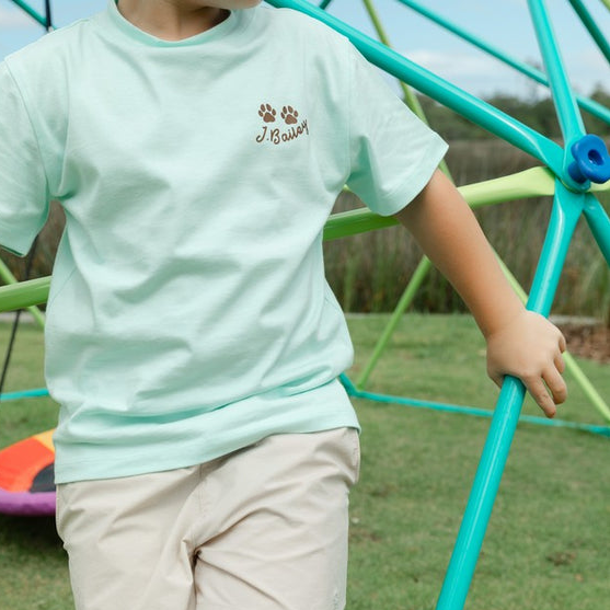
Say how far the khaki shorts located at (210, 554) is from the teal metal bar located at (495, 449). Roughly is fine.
29 cm
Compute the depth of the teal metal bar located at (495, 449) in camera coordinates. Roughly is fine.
142 cm
